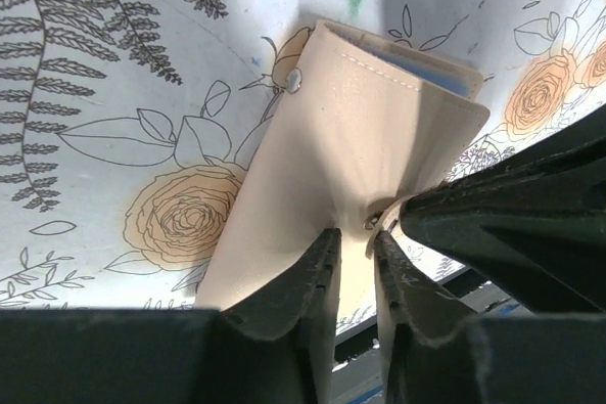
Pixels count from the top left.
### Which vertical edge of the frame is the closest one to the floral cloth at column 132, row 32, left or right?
left

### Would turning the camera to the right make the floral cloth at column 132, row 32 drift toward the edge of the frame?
yes

